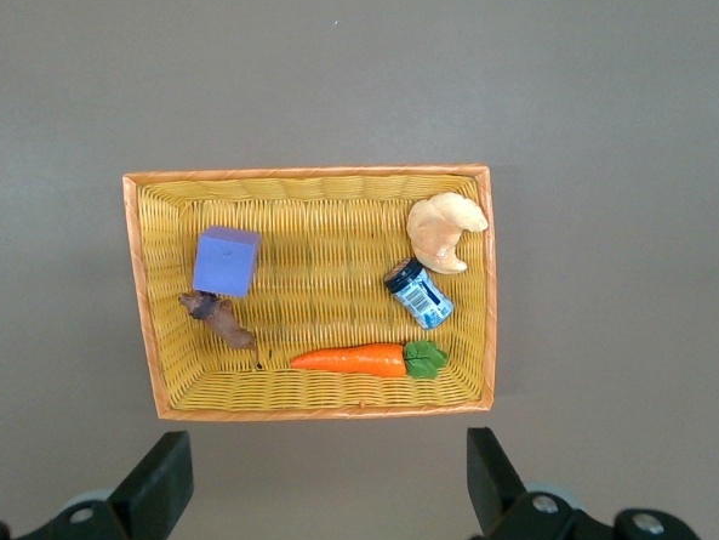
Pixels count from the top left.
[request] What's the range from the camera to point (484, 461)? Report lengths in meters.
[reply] 0.127
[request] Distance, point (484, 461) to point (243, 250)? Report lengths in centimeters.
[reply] 42.4
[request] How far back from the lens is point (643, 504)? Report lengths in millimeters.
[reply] 643
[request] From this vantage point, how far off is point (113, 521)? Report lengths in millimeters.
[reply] 102
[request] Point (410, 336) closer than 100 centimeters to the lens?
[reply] yes
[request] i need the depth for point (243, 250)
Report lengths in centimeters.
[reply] 51.2
